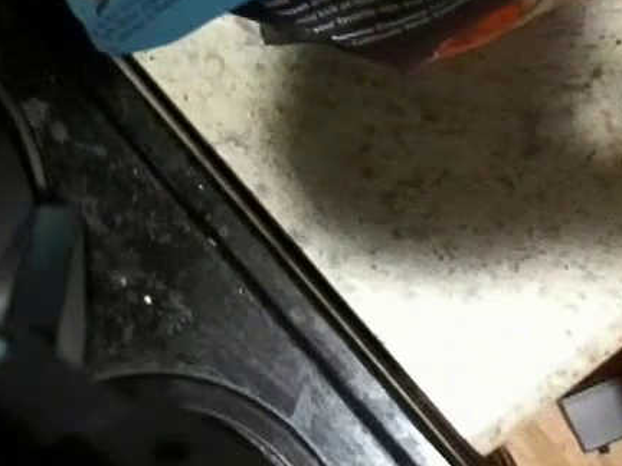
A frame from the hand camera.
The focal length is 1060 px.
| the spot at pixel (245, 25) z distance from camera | 0.541 m |
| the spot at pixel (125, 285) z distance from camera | 0.512 m |
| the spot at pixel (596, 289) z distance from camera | 0.548 m |
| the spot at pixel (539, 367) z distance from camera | 0.552 m |
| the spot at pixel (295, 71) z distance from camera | 0.544 m |
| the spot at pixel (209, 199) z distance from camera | 0.505 m |
